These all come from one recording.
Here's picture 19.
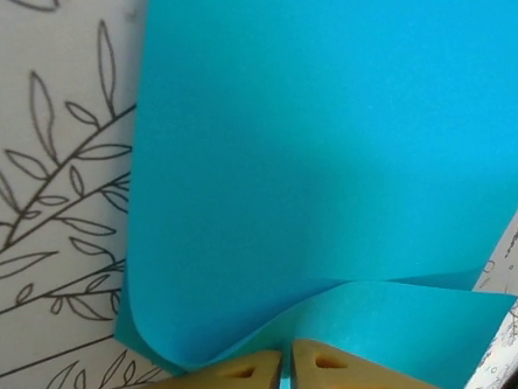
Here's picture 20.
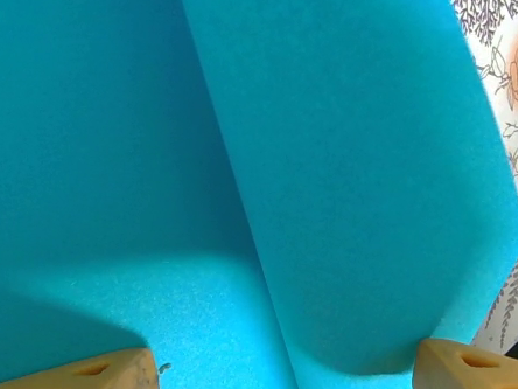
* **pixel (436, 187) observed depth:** 3.3 inches.
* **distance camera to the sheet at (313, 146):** 3.2 inches.
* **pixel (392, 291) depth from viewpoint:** 3.6 inches.
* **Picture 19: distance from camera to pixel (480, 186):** 4.2 inches.
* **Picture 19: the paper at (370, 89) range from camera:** 2.8 inches.
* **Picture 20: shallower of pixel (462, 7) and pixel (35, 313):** Pixel (35, 313).
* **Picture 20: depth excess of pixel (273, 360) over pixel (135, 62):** 1.3 inches.
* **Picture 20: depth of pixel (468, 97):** 3.1 inches.
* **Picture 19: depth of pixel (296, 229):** 3.1 inches.
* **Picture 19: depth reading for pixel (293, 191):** 2.9 inches.
